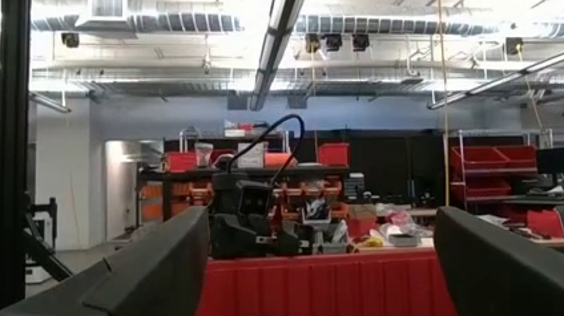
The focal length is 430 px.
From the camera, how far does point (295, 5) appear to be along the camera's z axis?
2830mm

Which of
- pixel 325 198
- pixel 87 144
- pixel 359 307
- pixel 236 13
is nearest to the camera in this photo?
pixel 359 307

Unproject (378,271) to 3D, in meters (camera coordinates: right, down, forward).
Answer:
(0.128, 0.151, 0.576)

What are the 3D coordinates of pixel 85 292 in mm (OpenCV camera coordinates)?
(-29, 20, 62)

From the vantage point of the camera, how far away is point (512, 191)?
4.656 metres

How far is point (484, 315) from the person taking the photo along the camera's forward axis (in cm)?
8.5

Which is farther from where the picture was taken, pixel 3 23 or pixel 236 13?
pixel 236 13

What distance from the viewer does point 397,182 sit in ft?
16.244

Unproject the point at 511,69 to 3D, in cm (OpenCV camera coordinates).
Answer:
(266.6, -102.9, 496.2)

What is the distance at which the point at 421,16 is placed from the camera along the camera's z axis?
4162 millimetres

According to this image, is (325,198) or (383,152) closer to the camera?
(325,198)

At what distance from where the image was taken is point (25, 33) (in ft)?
2.328

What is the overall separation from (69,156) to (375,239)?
456.7 cm

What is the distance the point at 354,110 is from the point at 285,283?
5.104m

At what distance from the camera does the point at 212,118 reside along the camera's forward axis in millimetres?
5687

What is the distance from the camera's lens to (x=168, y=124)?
5613 millimetres

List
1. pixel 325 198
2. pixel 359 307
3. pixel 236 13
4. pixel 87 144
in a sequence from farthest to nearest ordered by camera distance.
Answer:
pixel 87 144 → pixel 236 13 → pixel 325 198 → pixel 359 307

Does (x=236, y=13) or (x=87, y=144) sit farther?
(x=87, y=144)

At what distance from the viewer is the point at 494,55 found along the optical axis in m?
4.894

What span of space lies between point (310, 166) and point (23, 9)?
5.836 feet

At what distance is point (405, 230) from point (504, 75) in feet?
11.376

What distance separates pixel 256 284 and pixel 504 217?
467.2 cm

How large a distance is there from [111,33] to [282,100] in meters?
2.255
